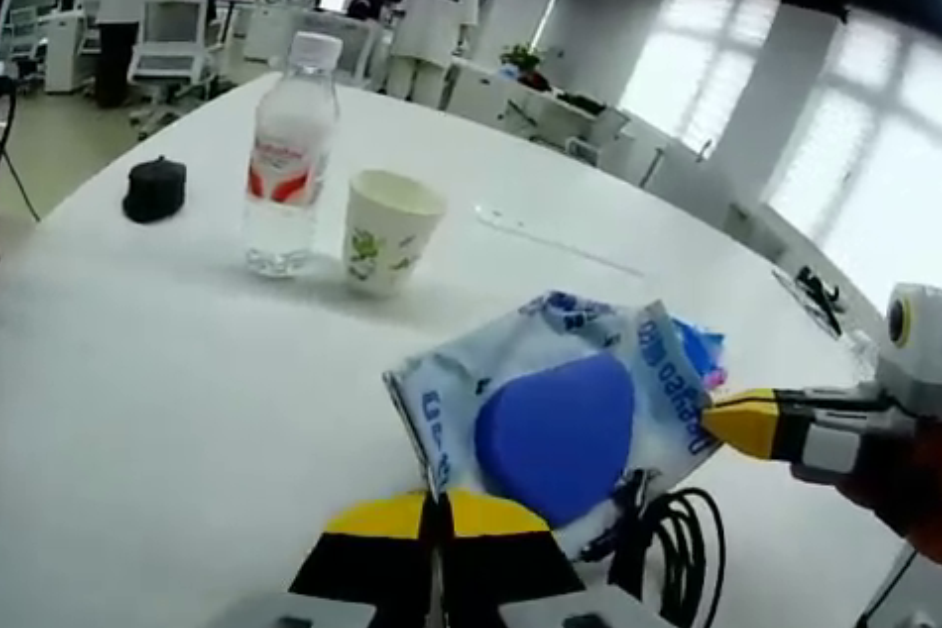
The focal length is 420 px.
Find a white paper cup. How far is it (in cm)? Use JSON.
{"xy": [393, 210], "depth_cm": 27.3}
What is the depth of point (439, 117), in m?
0.919
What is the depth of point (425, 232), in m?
0.297
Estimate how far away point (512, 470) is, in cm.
15.0
